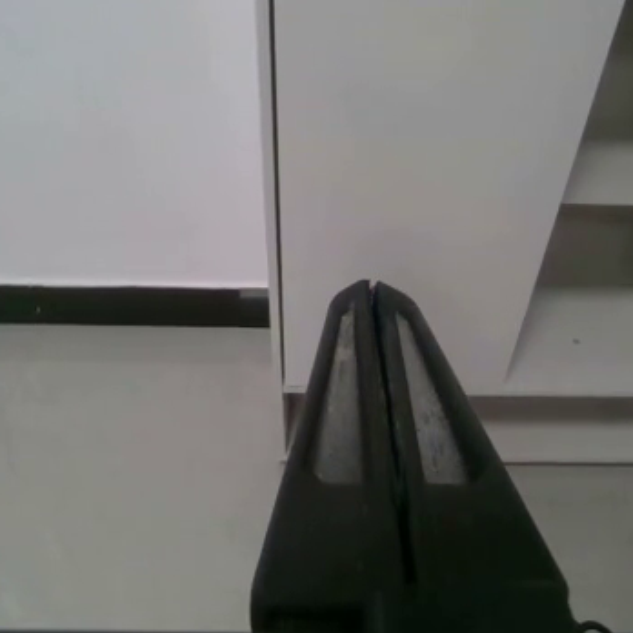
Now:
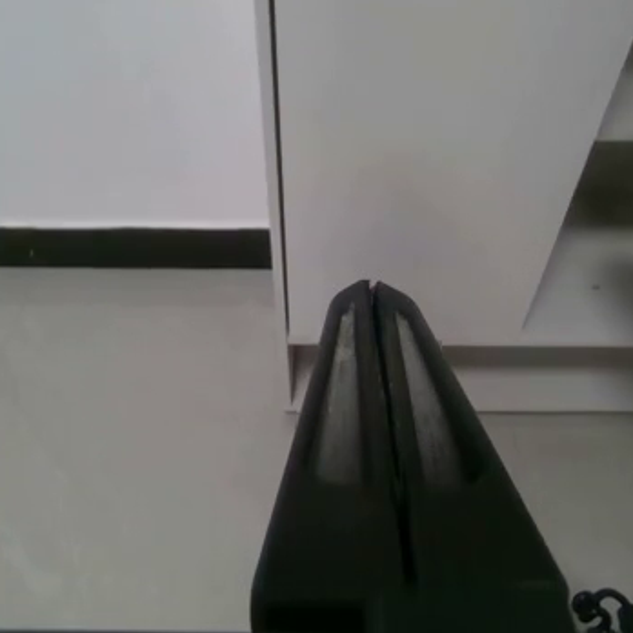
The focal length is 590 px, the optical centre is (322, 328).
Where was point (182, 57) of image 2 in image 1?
[191, 131]
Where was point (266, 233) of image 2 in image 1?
[265, 289]
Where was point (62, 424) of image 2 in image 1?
[61, 474]
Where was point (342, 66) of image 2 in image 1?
[336, 134]
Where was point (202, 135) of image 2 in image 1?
[206, 201]
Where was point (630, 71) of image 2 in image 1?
[595, 145]
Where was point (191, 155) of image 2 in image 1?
[195, 219]
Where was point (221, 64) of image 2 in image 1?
[225, 138]
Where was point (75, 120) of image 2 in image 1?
[89, 187]
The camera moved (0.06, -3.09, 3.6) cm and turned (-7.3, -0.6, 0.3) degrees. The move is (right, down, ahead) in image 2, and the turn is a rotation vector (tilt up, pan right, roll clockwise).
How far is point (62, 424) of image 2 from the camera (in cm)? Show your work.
In image 1: (61, 474)
Lens distortion: small
Corrected for the turn = (61, 474) rotated by (7.3, 0.6, -0.3) degrees = (75, 397)
Disparity in y = 397 − 424 = -27 px
Pixels from centre = 397 − 328 = 69 px
Depth = (focal length × move down − pixels from centre × move ahead) ÷ disparity = (590 × (-3.09) − 69 × 3.6) ÷ (-27) = (-1823.1 − 248.4) ÷ (-27) = -2071.5 ÷ (-27) = 76.7 cm
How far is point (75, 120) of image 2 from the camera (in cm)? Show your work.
In image 1: (89, 187)
Lens distortion: small
Corrected for the turn = (89, 187) rotated by (7.3, 0.6, -0.3) degrees = (86, 107)
Disparity in y = 107 − 120 = -13 px
Pixels from centre = 107 − 328 = -221 px
Depth = (focal length × move down − pixels from centre × move ahead) ÷ disparity = (590 × (-3.09) − (-221) × 3.6) ÷ (-13) = (-1823.1 − (-795.6)) ÷ (-13) = -1027.5 ÷ (-13) = 79.0 cm
